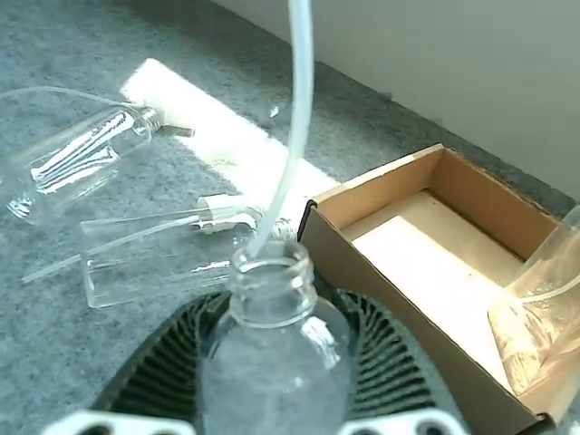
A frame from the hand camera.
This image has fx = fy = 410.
the camera and pixel [213, 18] more than 30 inches apart? Yes or no? no
Which is the far one, pixel [459, 140] or pixel [429, 390]? pixel [459, 140]
Which object has the greater depth, pixel [339, 82] or pixel [16, 365]? pixel [339, 82]
please estimate depth for pixel [241, 375]
(in inches) Roughly is fine. Say it as you would aloud. four inches
Please tell me the depth of pixel [478, 178] as seen from the camera. (in inches) Roughly is fine. Say it as you would aloud. twelve inches
What distance is there between pixel [339, 82] and pixel [459, 140]? (in inches) Roughly is fine. Say it as you would aloud. six inches
